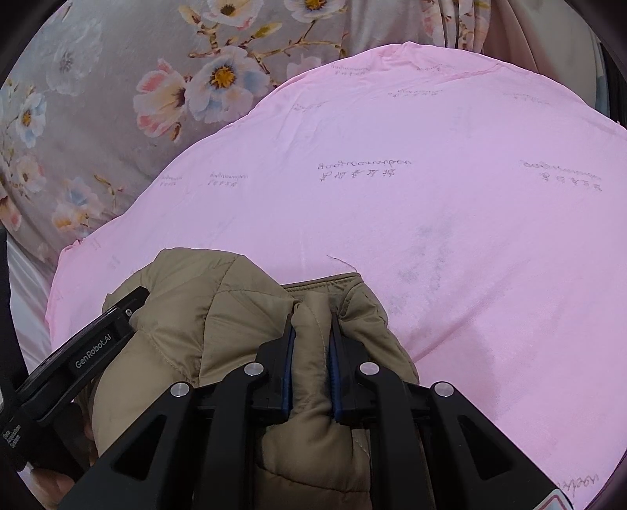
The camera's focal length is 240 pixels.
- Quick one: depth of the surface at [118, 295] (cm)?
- 16.0 cm
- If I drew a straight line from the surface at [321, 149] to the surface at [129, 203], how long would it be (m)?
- 0.680 m
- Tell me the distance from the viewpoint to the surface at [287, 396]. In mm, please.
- 67 mm
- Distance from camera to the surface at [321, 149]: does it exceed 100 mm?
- Yep
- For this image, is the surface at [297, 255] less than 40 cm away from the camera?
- Yep
